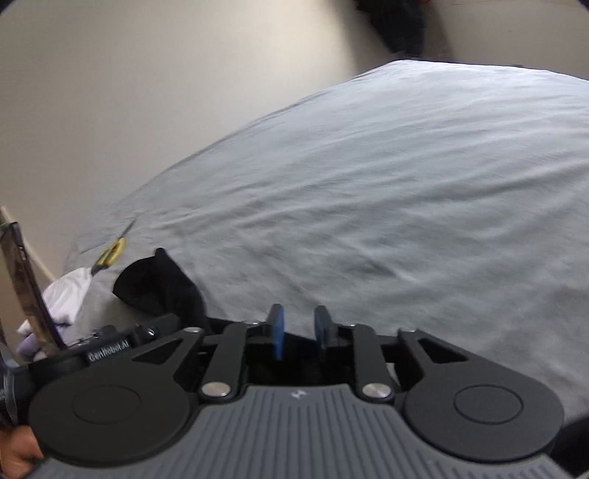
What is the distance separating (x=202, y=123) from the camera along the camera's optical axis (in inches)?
53.88

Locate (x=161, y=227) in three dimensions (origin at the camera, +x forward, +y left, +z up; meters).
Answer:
(0.357, 0.193, 0.025)

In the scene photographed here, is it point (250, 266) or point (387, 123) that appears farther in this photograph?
point (387, 123)

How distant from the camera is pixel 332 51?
155.3 cm

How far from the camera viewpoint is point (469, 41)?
129.3cm

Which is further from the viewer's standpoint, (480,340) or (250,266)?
(250,266)

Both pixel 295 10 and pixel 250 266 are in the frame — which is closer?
pixel 250 266

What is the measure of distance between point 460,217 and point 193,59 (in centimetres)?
155.3

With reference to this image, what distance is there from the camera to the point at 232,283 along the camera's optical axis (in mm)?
218

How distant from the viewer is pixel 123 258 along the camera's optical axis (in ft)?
1.07

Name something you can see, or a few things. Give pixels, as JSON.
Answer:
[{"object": "white cloth", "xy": [70, 291]}]

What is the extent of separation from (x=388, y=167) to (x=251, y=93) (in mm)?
1451

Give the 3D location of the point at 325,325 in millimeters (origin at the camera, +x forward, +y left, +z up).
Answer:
(105, -11, -32)

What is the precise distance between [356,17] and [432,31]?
608 millimetres

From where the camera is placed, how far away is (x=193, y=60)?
1170 mm

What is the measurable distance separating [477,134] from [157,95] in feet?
4.76

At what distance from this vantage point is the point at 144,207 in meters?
0.46

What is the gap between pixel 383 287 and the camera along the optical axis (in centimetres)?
17.1
